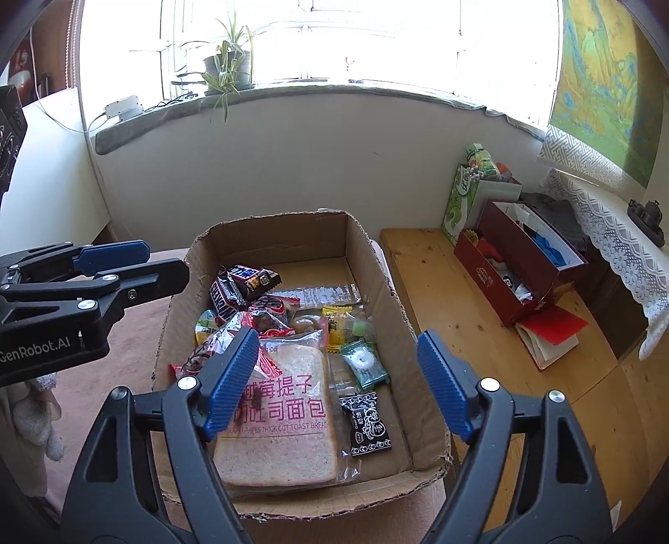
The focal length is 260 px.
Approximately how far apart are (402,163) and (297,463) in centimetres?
71.1

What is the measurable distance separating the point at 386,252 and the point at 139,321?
657 millimetres

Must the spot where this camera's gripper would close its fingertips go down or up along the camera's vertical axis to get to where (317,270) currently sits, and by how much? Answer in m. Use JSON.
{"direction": "up", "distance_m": 0.030}

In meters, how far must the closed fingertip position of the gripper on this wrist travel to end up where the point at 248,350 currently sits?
0.048

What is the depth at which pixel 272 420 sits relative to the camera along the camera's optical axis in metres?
0.126

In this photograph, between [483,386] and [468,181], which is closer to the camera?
[483,386]

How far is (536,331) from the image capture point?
1.481ft

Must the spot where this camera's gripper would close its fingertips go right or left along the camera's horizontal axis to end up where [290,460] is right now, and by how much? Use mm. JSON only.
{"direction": "left", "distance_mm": 27}

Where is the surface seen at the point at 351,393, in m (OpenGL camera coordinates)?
(0.012, -0.098, -0.179)

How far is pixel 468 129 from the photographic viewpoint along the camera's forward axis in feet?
1.959

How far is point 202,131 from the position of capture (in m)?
0.536

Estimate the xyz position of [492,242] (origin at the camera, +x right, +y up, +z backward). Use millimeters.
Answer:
(432, 58, -619)

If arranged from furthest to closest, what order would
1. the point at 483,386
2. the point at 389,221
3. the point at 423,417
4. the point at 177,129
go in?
the point at 389,221, the point at 177,129, the point at 423,417, the point at 483,386

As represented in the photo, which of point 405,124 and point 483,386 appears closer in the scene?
point 483,386

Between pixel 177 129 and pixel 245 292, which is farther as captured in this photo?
pixel 177 129

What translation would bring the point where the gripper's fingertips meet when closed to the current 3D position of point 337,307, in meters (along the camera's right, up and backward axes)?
(0.000, -0.005, -0.114)

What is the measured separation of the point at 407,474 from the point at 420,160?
718 mm

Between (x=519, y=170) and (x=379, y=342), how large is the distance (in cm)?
85.5

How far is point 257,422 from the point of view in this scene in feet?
0.418

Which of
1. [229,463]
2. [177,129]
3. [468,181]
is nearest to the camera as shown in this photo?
[229,463]

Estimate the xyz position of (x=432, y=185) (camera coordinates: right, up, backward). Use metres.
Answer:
(0.294, 0.238, -0.719)

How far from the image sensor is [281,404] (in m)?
0.133

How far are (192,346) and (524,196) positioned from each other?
0.932 metres

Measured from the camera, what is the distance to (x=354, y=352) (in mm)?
203

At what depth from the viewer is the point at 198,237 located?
23.8 cm

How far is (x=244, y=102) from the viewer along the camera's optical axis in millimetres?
512

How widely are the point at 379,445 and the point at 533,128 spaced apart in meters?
0.942
